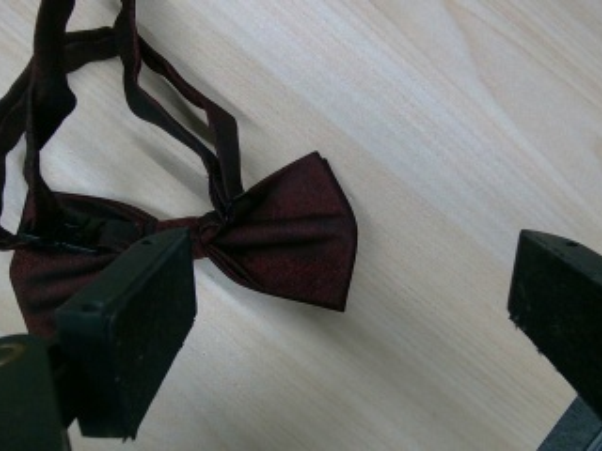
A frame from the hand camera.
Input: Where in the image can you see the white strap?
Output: Not visible.
Input: distance camera the strap seen at (x=40, y=121)
Measure in millimetres. Leave out the unit.
Output: 155
Input: I want to know how far pixel (x=561, y=81) is from the camera. Measure in millimetres. Leave out the unit.
Output: 162
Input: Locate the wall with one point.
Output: Not in view.
